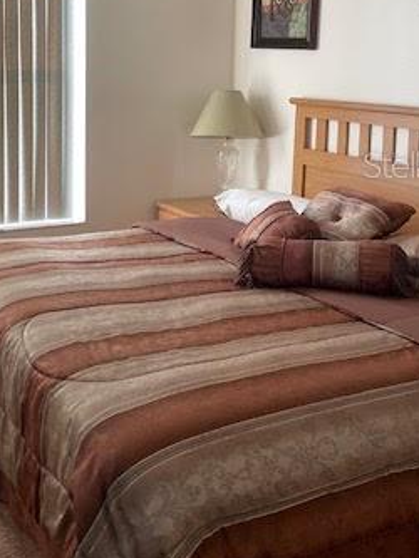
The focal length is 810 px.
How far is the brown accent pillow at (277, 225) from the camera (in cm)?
298.3
